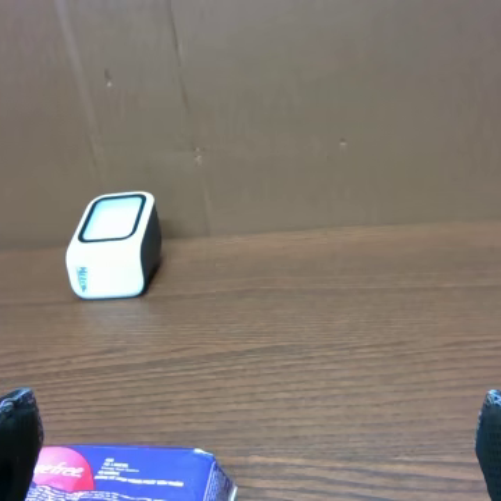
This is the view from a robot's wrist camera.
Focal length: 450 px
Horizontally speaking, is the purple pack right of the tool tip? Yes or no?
no
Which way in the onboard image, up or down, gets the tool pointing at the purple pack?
down
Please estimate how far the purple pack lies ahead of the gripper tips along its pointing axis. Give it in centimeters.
9 centimeters
